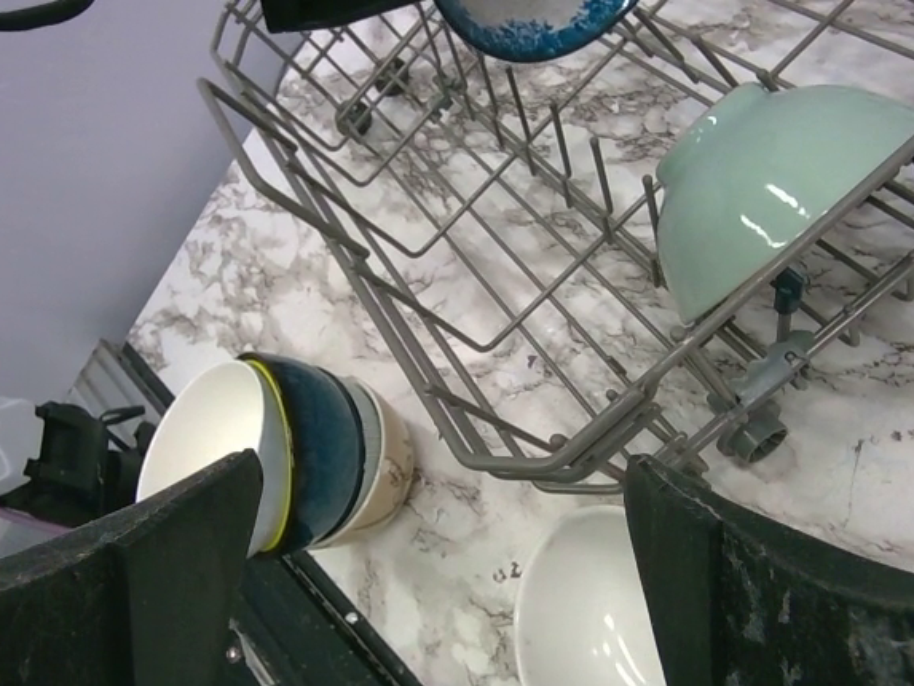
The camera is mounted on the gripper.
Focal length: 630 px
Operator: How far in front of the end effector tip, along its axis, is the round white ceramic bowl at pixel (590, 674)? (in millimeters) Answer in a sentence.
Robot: Projected onto the approach axis, the distance from the fingertips to the round white ceramic bowl at pixel (590, 674) comes to 7 mm.
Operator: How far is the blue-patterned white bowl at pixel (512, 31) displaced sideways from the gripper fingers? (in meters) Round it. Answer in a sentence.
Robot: The left/right displacement of the blue-patterned white bowl at pixel (512, 31) relative to the tool tip is 0.03 m right.
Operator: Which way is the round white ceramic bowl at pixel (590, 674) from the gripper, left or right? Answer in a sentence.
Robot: Compared with the jaws, the round white ceramic bowl at pixel (590, 674) is off to the right.
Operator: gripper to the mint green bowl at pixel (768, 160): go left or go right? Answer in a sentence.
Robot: The side of the gripper that the mint green bowl at pixel (768, 160) is on is the right.
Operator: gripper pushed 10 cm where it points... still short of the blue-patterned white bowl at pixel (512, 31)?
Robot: Yep
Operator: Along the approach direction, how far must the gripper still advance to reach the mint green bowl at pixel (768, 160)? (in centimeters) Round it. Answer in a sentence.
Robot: Depth-wise, along the approach, the mint green bowl at pixel (768, 160) lies in front of the fingers by 13 cm.
